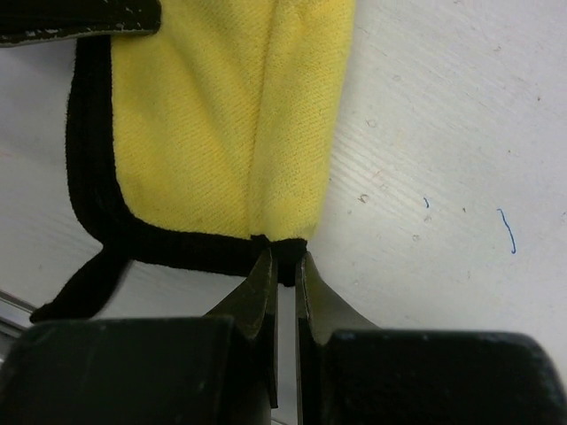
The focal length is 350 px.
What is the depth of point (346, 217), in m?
0.17
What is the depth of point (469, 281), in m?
0.17
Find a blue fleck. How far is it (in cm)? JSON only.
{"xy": [507, 225], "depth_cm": 17.2}
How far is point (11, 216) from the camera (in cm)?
15.7
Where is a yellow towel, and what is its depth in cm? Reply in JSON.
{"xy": [225, 97], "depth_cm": 14.7}
